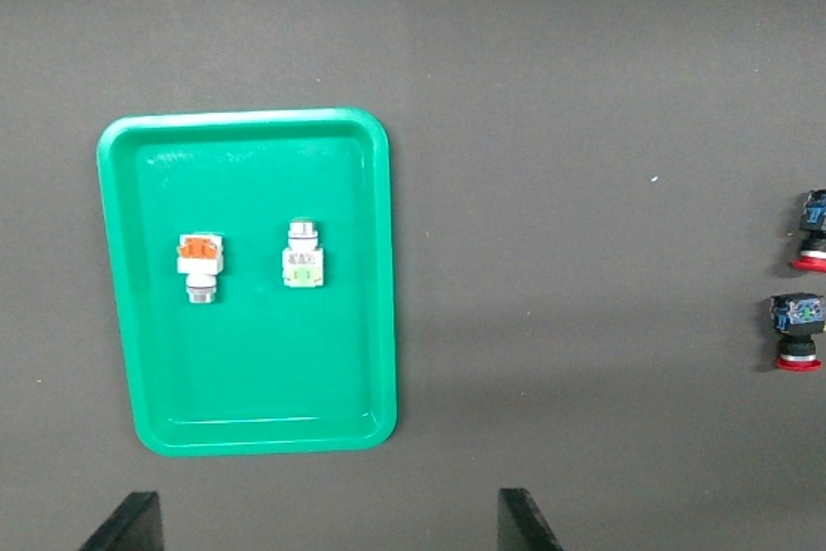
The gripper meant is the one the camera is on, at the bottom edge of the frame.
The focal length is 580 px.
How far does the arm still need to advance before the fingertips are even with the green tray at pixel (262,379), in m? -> The green tray at pixel (262,379) is 0.432 metres ahead.
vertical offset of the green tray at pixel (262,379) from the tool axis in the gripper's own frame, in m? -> The gripper's vertical error to the green tray at pixel (262,379), expressed in its own frame, is 0.047 metres down.
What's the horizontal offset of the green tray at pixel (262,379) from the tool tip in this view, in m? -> My estimate is 0.101 metres to the left.
